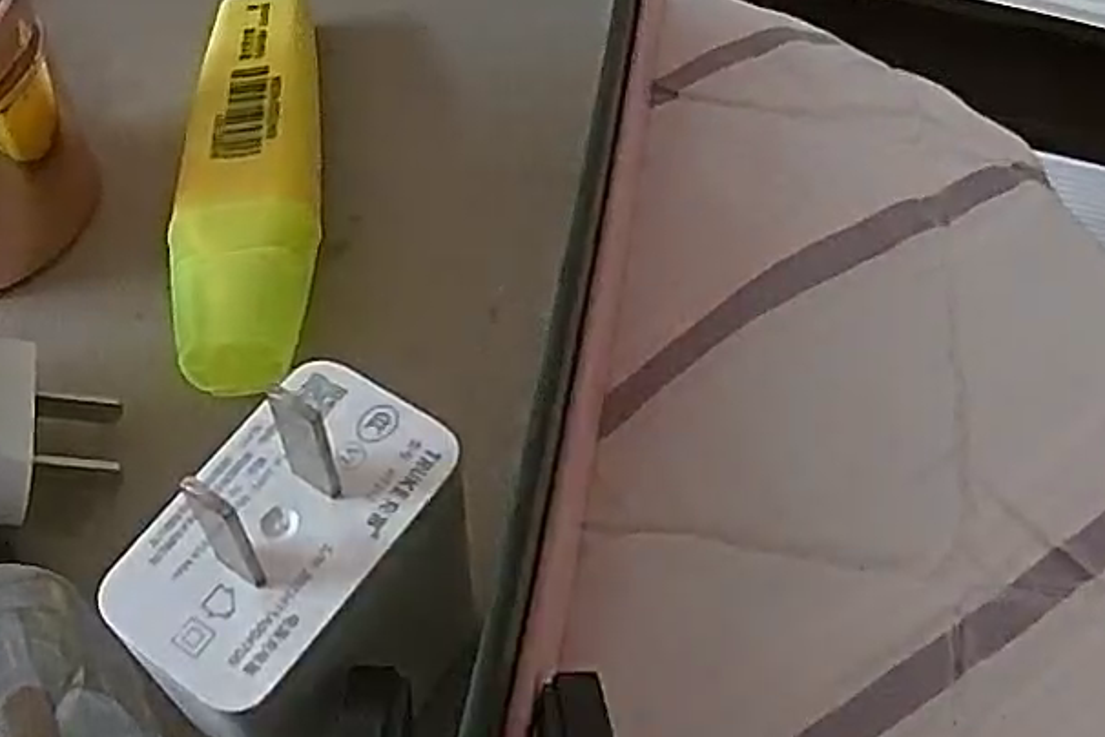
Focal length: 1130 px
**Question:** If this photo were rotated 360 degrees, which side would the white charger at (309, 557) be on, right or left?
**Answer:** left

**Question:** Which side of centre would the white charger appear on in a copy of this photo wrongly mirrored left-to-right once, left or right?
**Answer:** right

